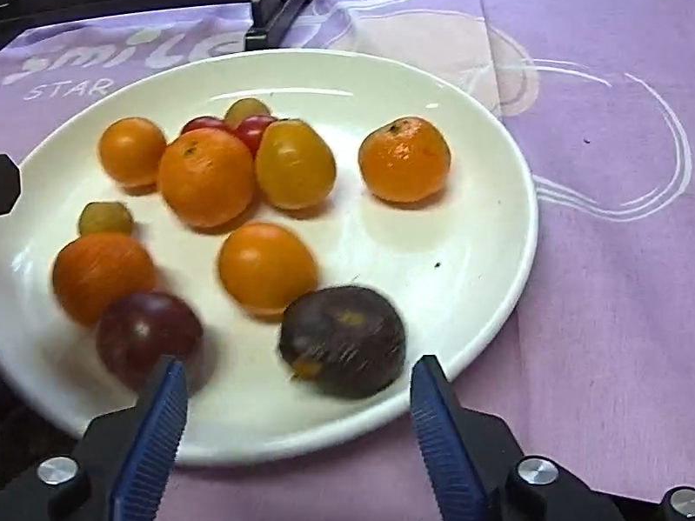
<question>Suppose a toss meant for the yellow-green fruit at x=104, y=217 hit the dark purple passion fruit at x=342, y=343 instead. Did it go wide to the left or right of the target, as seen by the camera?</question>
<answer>Right</answer>
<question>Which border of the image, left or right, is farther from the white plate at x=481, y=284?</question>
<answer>Left</answer>
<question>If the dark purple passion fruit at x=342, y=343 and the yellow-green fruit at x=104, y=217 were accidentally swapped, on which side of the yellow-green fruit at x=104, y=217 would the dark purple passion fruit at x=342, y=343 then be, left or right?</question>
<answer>Left</answer>
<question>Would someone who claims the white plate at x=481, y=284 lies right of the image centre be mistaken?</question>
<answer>No</answer>
